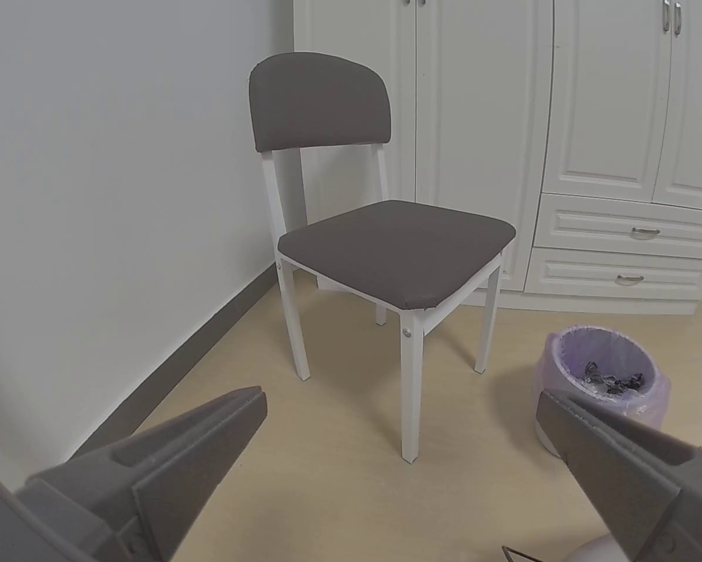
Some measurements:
Q1. Depth reading at the spot at (x=177, y=247) in m? Leave out the unit.
A1. 0.825

Q2. What depth does the camera see the spot at (x=610, y=332) at in m? Leave out the unit.
A2. 0.526

Q3. Quick one: depth of the spot at (x=559, y=203) in m? Leave out the unit.
A3. 0.780

Q4. how far away is the spot at (x=512, y=208) from the camera in this shot
[m] Leave out the unit.
A4. 0.846

Q5. I need the actual distance from the spot at (x=177, y=247) to the spot at (x=208, y=203), not the on-screen one. [m] Leave out the unit.
A5. 0.177

